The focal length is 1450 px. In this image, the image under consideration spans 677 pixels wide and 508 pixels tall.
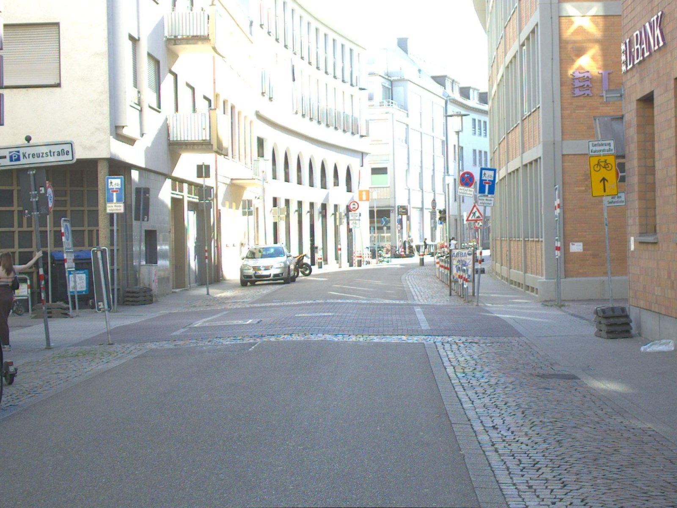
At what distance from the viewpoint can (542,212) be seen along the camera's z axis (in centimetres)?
3861

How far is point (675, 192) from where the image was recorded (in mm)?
19916

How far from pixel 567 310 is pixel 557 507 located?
2191 centimetres

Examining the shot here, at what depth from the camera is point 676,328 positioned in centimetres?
2001

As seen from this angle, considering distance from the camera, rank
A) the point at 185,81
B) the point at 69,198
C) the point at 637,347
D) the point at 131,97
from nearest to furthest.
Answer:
the point at 637,347, the point at 69,198, the point at 131,97, the point at 185,81

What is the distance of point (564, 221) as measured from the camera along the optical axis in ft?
112

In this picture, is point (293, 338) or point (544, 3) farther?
point (544, 3)

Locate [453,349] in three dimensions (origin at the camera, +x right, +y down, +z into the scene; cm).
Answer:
(161, 133, 2034)

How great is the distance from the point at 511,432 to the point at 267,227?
57.0 meters

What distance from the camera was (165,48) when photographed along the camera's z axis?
1607 inches

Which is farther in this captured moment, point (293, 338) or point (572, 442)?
point (293, 338)

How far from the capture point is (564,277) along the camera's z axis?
112 ft

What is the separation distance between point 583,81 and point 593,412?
2183 cm

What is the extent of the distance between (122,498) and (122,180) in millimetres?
26353

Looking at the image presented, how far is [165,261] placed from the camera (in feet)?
137

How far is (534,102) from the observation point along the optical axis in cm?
3911

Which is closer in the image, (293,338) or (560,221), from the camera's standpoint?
(293,338)

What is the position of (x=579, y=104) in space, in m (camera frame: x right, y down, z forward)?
(5.66, -3.50, 34.04)

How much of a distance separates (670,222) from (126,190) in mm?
16114

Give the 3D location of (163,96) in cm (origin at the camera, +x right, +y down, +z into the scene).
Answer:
(-459, -409, 3803)

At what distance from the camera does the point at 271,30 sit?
72143mm

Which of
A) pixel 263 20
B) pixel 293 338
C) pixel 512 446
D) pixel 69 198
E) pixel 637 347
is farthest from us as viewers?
pixel 263 20

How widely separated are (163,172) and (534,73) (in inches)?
418
